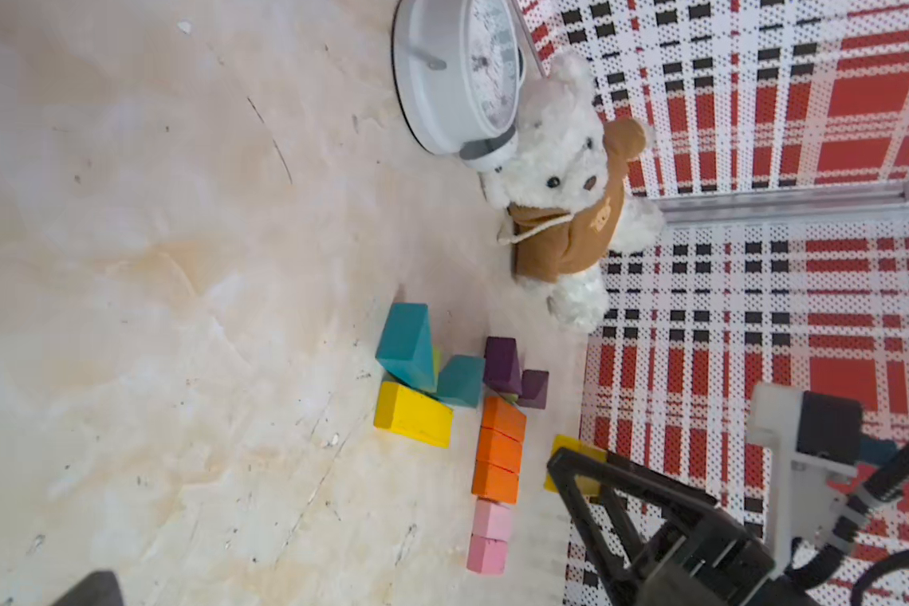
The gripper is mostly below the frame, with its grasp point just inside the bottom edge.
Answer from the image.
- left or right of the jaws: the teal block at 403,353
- right
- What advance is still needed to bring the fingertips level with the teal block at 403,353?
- 24.1 cm
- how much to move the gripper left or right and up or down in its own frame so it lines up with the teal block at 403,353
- right by 1.5 cm, down by 10.4 cm
